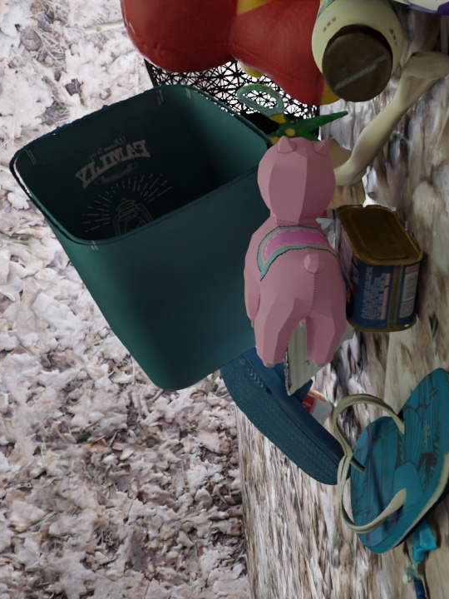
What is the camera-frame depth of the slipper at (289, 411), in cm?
86.3
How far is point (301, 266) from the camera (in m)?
0.531
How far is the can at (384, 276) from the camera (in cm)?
57.9
